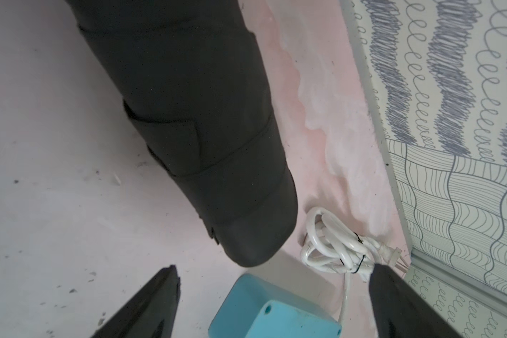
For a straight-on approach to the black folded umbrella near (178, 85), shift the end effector 1 inch to the left and 3 inches up.
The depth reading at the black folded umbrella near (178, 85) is 3 inches.
